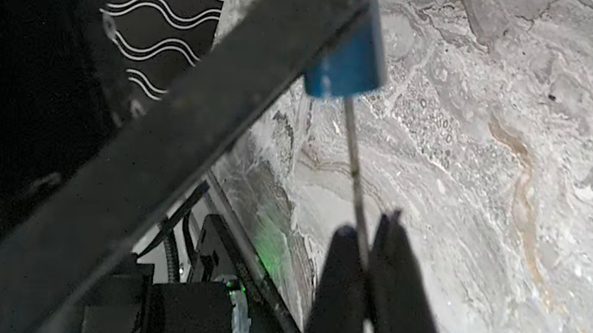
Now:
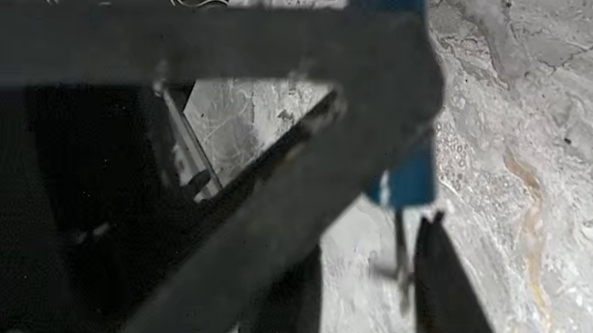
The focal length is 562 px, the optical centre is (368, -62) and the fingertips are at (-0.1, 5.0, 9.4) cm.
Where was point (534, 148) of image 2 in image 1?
[519, 111]
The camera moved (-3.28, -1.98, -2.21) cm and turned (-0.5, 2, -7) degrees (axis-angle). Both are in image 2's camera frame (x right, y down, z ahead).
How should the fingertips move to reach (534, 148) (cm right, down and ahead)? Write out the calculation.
Match in image 1: (519, 111)
Lens distortion: small
Corrected for the turn = (519, 111) rotated by (0.5, -2, 7) degrees = (476, 120)
Parallax in x = 476 − 534 = -58 px
Pixels from centre = 476 − 368 = 108 px
Depth = (focal length × move right − pixels from centre × move ahead) / parallax = (562 × (-3.28) − 108 × (-2.21)) / (-58) = (-1843.36 − (-238.68)) / (-58) = -1604.68 / (-58) = 27.7 cm
Right of the camera ≈ 8.2 cm
Down from the camera ≈ 9.7 cm
Offset = (right, down, depth) − fingertips = (8.2, 9.7, 27.7) − (-0.1, 5.0, 9.4) = (8.3, 4.7, 18.3) cm
Is that point where the fingertips would close? no
